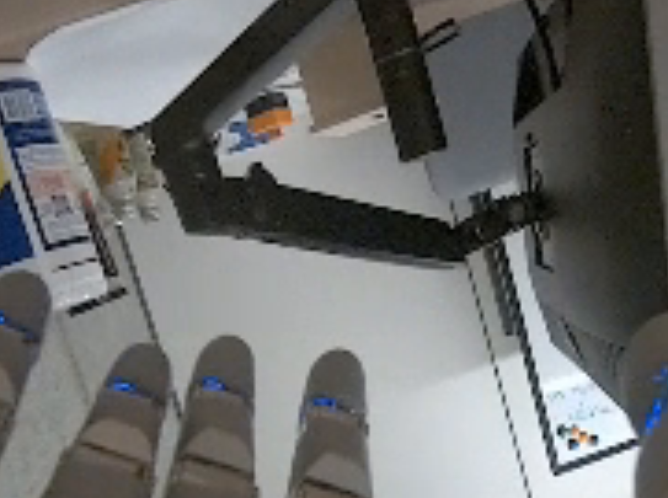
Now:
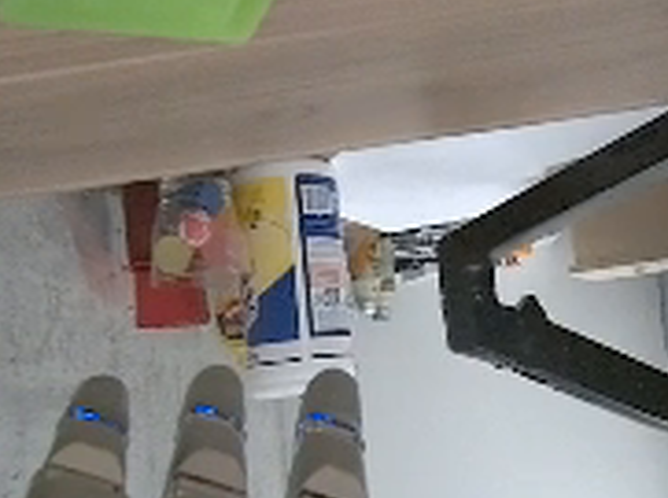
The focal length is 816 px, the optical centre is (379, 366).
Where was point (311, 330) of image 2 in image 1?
[45, 243]
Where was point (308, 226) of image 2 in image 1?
[16, 136]
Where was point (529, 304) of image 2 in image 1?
[256, 171]
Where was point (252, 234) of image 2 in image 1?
out of view
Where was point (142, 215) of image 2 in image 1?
out of view
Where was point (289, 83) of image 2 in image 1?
out of view
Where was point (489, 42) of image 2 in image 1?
out of view
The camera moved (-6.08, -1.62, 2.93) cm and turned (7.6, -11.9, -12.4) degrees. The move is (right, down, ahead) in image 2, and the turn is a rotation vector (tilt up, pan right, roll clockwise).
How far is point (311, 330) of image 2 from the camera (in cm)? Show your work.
In image 1: (45, 243)
Lens distortion: small, but non-square pixels can throw off triangulation
Depth by eye: about 76.1 cm
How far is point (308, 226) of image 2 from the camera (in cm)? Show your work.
In image 1: (16, 136)
Lens distortion: small, but non-square pixels can throw off triangulation
Depth by eye: about 77.4 cm
